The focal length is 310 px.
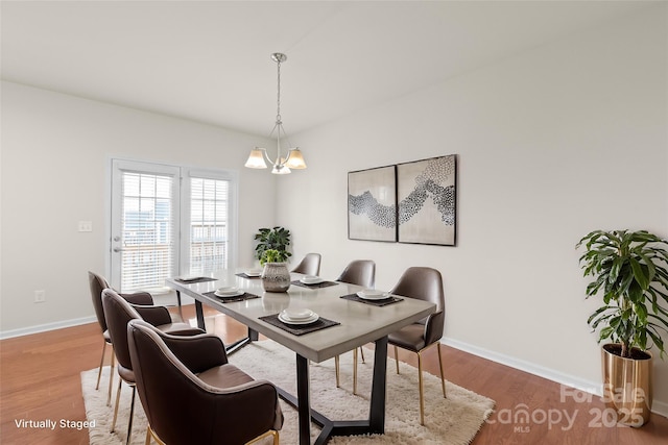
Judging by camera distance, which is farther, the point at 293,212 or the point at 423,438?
the point at 293,212

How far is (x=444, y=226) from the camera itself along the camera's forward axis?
325cm

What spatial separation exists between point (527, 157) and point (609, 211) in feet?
2.34

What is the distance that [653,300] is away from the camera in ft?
6.26

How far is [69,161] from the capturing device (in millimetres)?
3689

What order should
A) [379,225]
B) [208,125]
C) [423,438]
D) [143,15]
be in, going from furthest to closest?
[208,125] → [379,225] → [143,15] → [423,438]

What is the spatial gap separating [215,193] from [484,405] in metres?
4.36

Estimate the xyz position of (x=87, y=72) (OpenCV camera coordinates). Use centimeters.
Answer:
(-246, -150, 313)

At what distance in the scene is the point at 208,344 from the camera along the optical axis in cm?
172

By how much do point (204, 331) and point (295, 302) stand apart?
755mm

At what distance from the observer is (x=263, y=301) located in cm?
203

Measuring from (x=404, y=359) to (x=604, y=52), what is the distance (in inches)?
116

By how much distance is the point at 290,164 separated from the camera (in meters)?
2.73

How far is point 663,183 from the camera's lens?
211 centimetres

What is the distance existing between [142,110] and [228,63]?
2004 millimetres

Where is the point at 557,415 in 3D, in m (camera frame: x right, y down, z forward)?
(1.49, 1.29, 2.09)

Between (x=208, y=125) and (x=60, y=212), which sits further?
(x=208, y=125)

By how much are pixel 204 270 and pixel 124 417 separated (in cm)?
299

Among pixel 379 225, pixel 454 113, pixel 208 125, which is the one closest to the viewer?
pixel 454 113

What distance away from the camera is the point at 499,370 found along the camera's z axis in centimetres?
272

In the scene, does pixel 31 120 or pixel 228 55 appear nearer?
pixel 228 55

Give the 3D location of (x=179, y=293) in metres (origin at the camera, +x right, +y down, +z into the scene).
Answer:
(-1.40, 0.64, 2.83)

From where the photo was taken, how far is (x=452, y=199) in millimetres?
3178
